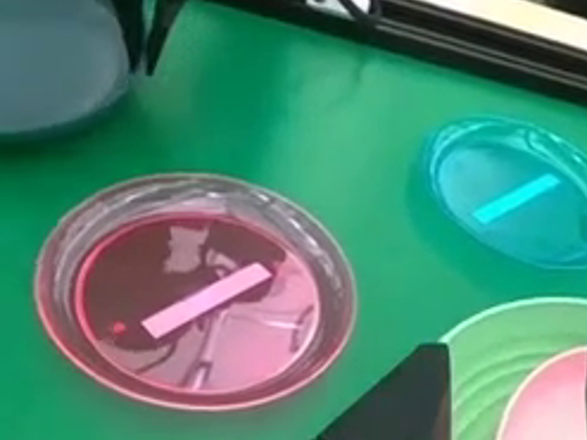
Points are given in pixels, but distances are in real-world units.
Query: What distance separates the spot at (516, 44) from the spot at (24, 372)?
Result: About 490 millimetres.
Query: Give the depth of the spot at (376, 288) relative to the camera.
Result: About 441 millimetres.
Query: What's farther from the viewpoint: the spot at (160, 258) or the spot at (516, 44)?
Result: The spot at (516, 44).
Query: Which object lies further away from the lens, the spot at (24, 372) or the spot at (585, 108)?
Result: The spot at (585, 108).
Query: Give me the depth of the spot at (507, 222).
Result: About 505 millimetres.
